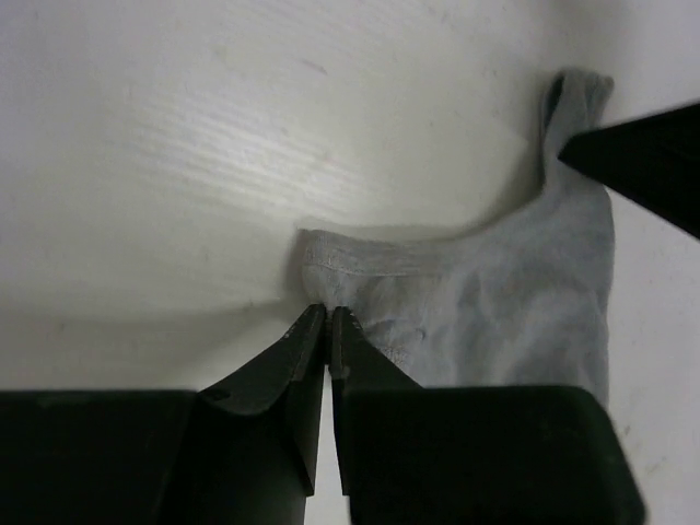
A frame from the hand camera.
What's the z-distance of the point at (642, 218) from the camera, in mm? 294 millimetres
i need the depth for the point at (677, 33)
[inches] 10.9 inches
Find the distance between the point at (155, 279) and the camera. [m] 0.132 metres
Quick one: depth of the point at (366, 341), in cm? 10.7 centimetres
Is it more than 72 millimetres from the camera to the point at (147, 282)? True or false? True
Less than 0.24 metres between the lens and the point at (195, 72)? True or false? True
